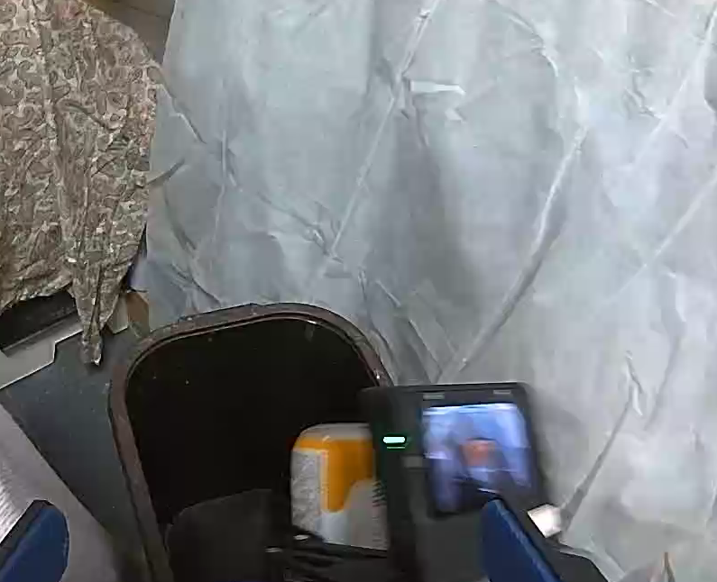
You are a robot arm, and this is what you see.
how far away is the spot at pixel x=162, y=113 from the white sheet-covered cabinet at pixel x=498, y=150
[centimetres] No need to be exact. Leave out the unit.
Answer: 44
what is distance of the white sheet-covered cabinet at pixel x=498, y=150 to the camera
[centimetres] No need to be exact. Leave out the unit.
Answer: 36
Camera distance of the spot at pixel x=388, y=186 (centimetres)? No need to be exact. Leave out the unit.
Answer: 44
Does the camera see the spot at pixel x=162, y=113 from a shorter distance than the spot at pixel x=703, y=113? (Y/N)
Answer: N.
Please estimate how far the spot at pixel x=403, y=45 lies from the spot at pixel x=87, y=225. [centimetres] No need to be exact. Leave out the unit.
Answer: 61
